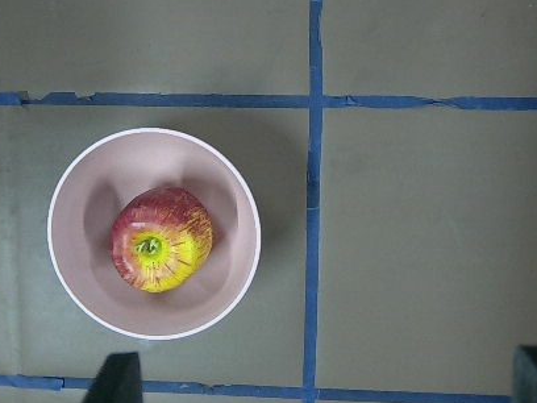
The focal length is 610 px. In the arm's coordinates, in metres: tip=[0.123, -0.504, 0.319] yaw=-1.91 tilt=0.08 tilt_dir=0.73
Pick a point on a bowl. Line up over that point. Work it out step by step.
Bowl: at (228, 221)
Where the gripper would land: (324, 195)
Offset right in the image ≈ -0.077 m
Offset up in the image ≈ -0.020 m
Image right, in the arm's axes = (cos(yaw), sin(yaw)) = (cos(-1.91), sin(-1.91)) = (-0.333, -0.943)
Image up, in the arm's axes = (-sin(yaw), cos(yaw)) = (0.943, -0.333)
Move = offset right · image right + offset up · image up = -0.077 · (-0.333, -0.943) + (-0.020) · (0.943, -0.333) = (0.007, 0.079) m
Target = tip + move = (0.123, -0.504) + (0.007, 0.079) = (0.130, -0.425) m
Distance to move = √(0.007² + 0.079²) = 0.079 m
Lined up before moving (within 0.02 m)? 0.079 ≥ 0.02, so no
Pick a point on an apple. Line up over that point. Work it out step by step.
Apple: at (162, 240)
Where the gripper would land: (324, 195)
Offset right in the image ≈ -0.110 m
Offset up in the image ≈ -0.019 m
Image right, in the arm's axes = (cos(yaw), sin(yaw)) = (cos(-1.91), sin(-1.91)) = (-0.333, -0.943)
Image up, in the arm's axes = (-sin(yaw), cos(yaw)) = (0.943, -0.333)
Move = offset right · image right + offset up · image up = -0.110 · (-0.333, -0.943) + (-0.019) · (0.943, -0.333) = (0.019, 0.110) m
Target = tip + move = (0.123, -0.504) + (0.019, 0.110) = (0.142, -0.394) m
Distance to move = √(0.019² + 0.110²) = 0.112 m
Lined up before moving (within 0.02 m)? 0.112 ≥ 0.02, so no
